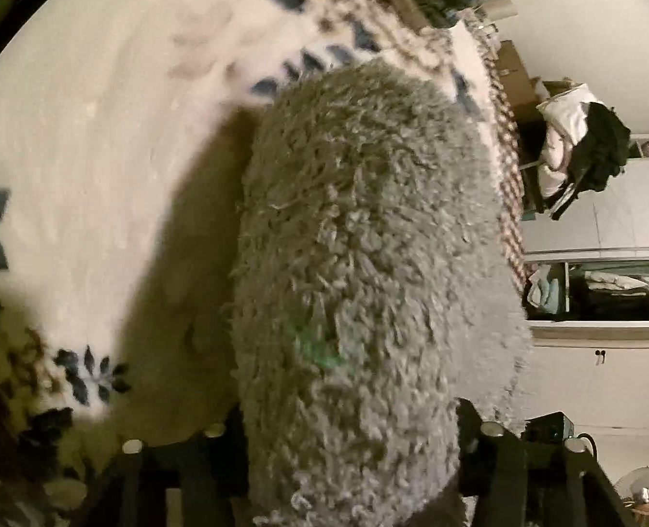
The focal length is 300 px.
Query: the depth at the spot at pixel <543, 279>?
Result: 1.940 metres
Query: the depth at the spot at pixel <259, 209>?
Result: 0.097 metres
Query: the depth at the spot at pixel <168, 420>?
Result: 0.112 metres
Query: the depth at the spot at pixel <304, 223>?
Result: 0.083 metres
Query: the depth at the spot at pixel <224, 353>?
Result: 0.135 metres
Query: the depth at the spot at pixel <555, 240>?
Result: 1.816 metres
